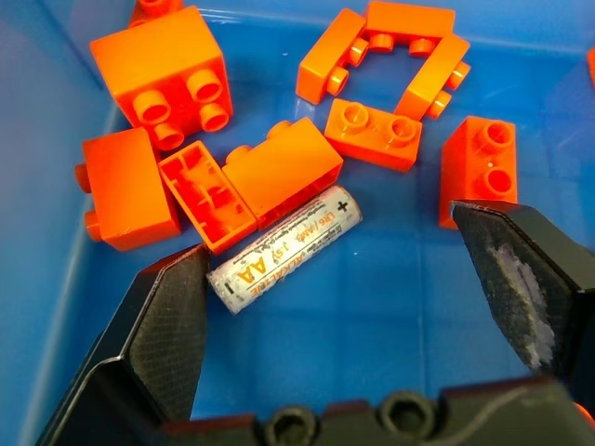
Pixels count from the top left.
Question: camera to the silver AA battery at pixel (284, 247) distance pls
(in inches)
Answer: It's about 4.2 in away.

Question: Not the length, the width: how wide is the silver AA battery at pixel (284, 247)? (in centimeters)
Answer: 1.4 cm wide.

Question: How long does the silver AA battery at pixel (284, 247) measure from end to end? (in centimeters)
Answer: It's 5.0 cm long.

